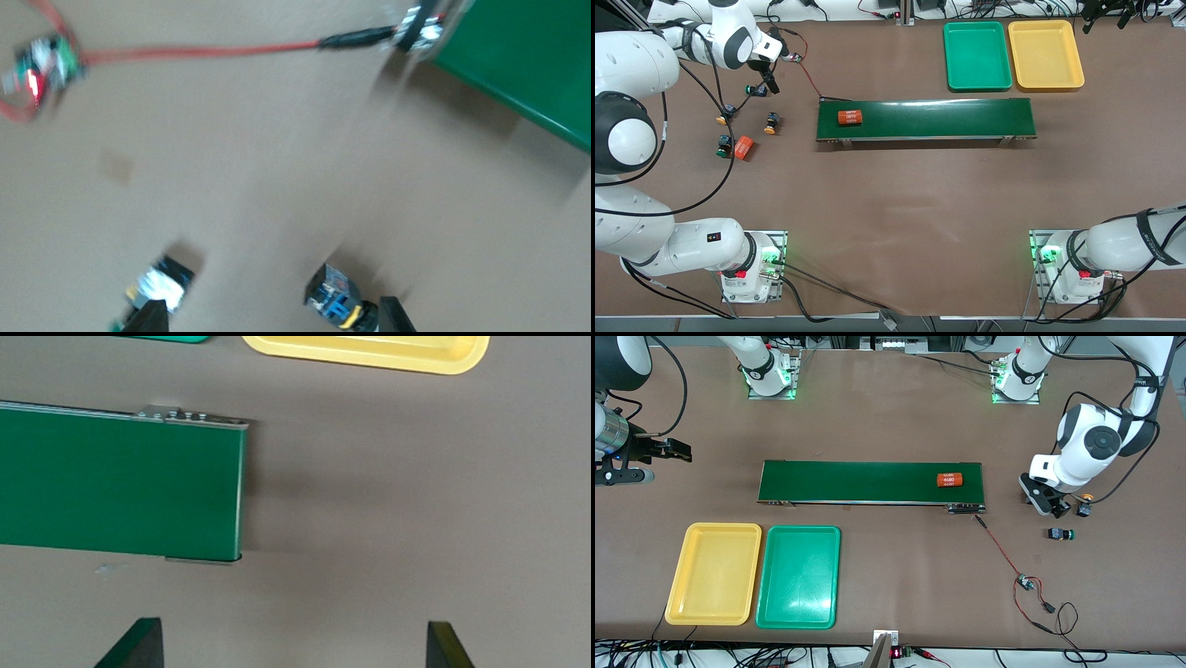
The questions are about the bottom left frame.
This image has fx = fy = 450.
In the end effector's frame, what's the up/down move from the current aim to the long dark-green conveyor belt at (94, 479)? According to the wrist camera, the long dark-green conveyor belt at (94, 479) sits relative to the claw's center line at 1.5 cm up.
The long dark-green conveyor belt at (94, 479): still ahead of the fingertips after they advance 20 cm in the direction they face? Yep.
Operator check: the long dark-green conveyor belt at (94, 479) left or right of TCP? Aligning the TCP with the long dark-green conveyor belt at (94, 479) requires a shift to the left.
